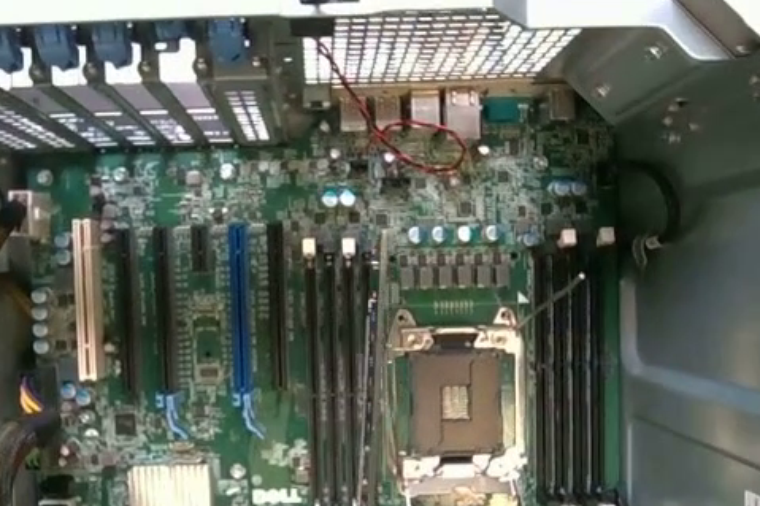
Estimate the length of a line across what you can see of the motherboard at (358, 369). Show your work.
Actual size ≈ 31.2 cm
Edge pixels: (53, 388), (616, 354)
Size in the image = √((616 - 53)² + (388 - 354)²) = 564 px
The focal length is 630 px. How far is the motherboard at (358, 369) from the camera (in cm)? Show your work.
Depth = focal length · actual size / size in the image = 630 · 31.2 / 564 = 34.9 cm
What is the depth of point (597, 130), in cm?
34.1
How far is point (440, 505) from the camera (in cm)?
34.9
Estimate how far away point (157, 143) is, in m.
0.33
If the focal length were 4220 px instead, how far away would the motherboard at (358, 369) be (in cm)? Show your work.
Depth = focal length · actual size / size in the image = 4220 · 31.2 / 564 = 233.4 cm
